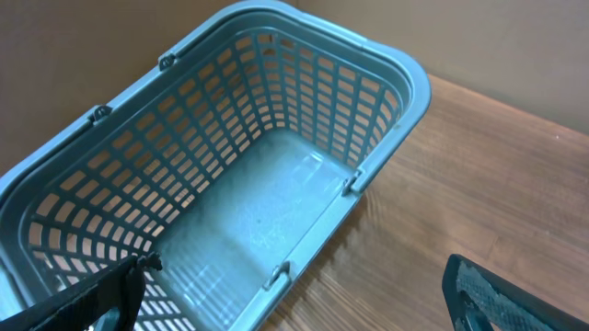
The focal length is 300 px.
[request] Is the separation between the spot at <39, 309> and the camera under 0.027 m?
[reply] no
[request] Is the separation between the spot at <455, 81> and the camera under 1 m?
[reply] yes
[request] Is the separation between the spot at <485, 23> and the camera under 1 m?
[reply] yes
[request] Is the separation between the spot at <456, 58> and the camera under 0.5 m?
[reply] no
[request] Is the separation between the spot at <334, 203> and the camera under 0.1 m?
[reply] no
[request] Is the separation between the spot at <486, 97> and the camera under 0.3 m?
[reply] no
